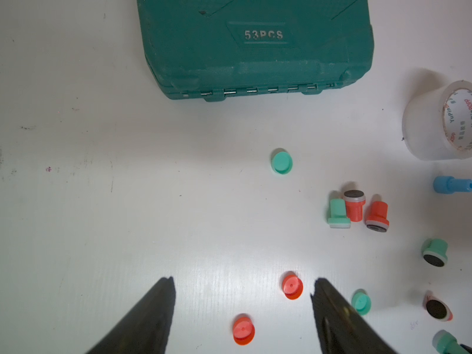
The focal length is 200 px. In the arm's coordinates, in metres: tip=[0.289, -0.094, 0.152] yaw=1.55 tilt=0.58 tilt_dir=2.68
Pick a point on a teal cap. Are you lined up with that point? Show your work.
Teal cap: pixel (281, 162)
Where the gripper would land: (211, 229)
Gap right in the image: about 0.086 m
Gap up in the image: about 0.075 m
Image right, in the arm's axes = (cos(yaw), sin(yaw)) = (cos(1.55), sin(1.55)) = (0.021, 1.000)
Image up, in the arm's axes = (-sin(yaw), cos(yaw)) = (-1.000, 0.021)
Move = gap right * image right + gap up * image up = 0.086 * (0.021, 1.000) + 0.075 * (-1.000, 0.021) = (-0.073, 0.088) m
Goal = tip + move = (0.289, -0.094) + (-0.073, 0.088) = (0.216, -0.006) m
Distance to move = sqrt((-0.073)^2 + 0.088^2) = 0.114 m
Lined up (within 0.02 m)? 0.114 >= 0.02, so no
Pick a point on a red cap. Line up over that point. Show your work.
Red cap: pixel (243, 328)
Where the gripper would land: (211, 229)
Gap right in the image: about 0.039 m
Gap up in the image: about -0.112 m
Image right, in the arm's axes = (cos(yaw), sin(yaw)) = (cos(1.55), sin(1.55)) = (0.021, 1.000)
Image up, in the arm's axes = (-sin(yaw), cos(yaw)) = (-1.000, 0.021)
Move = gap right * image right + gap up * image up = 0.039 * (0.021, 1.000) + (-0.112) * (-1.000, 0.021) = (0.113, 0.037) m
Goal = tip + move = (0.289, -0.094) + (0.113, 0.037) = (0.402, -0.057) m
Distance to move = sqrt(0.113^2 + 0.037^2) = 0.119 m
Lined up to begin with (within 0.02 m)? 0.119 >= 0.02, so no
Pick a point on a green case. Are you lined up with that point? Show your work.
Green case: pixel (224, 48)
Where the gripper would land: (211, 229)
Gap right in the image: about 0.004 m
Gap up in the image: about 0.166 m
Image right, in the arm's axes = (cos(yaw), sin(yaw)) = (cos(1.55), sin(1.55)) = (0.021, 1.000)
Image up, in the arm's axes = (-sin(yaw), cos(yaw)) = (-1.000, 0.021)
Move = gap right * image right + gap up * image up = 0.004 * (0.021, 1.000) + 0.166 * (-1.000, 0.021) = (-0.166, 0.007) m
Goal = tip + move = (0.289, -0.094) + (-0.166, 0.007) = (0.123, -0.087) m
Distance to move = sqrt((-0.166)^2 + 0.007^2) = 0.166 m
Lined up (within 0.02 m)? 0.166 >= 0.02, so no
